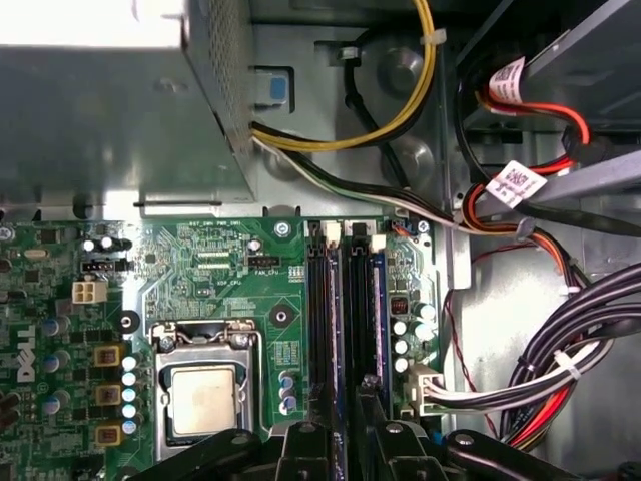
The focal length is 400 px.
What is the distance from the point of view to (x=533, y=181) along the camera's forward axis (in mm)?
129

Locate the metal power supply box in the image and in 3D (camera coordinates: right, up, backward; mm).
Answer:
(101, 100), at (-43, 29, -77)

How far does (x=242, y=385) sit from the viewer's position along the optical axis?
0.622 ft

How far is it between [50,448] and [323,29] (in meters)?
0.253

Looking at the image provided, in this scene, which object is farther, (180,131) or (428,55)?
(428,55)

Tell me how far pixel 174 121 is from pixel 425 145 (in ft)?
0.530

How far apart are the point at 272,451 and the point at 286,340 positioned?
9.4cm

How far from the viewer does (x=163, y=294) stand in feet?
0.634

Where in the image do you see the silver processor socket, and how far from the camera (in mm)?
[201,396], 187 mm

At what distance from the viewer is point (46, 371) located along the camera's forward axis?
0.185 m

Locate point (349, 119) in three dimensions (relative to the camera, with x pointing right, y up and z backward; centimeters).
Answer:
(1.6, 6.9, -21.7)

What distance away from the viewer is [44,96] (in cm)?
7.5

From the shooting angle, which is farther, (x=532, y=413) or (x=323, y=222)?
(x=323, y=222)

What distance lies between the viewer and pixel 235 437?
104mm

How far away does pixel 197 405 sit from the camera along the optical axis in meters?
0.187

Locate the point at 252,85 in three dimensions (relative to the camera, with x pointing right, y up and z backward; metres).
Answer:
(-0.033, 0.080, -0.197)

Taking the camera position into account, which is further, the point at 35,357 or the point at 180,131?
the point at 35,357

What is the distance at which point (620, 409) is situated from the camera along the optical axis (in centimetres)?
23.0

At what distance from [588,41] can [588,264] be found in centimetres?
8.8

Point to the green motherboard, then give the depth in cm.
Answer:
(221, 272), 19.7 cm
